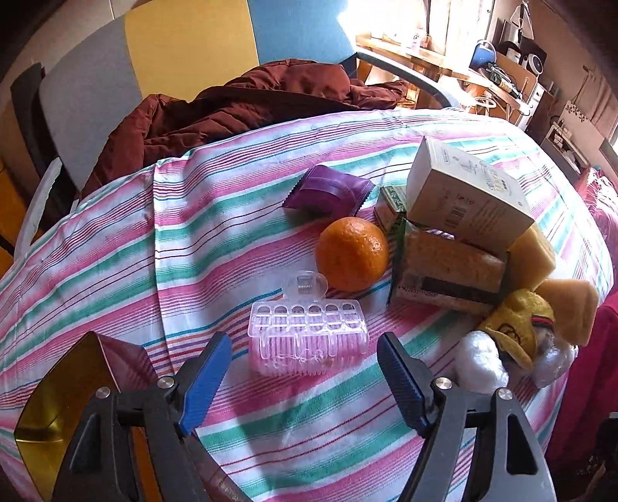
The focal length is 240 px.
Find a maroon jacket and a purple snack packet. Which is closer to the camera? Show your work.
Maroon jacket: pixel (277, 91), depth: about 30.5 cm
Purple snack packet: pixel (325, 190), depth: about 17.8 cm
Compare the depths: 17.8 < 30.5
Answer: purple snack packet
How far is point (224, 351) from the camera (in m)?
0.104
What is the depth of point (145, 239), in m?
0.192
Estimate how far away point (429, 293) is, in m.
0.150
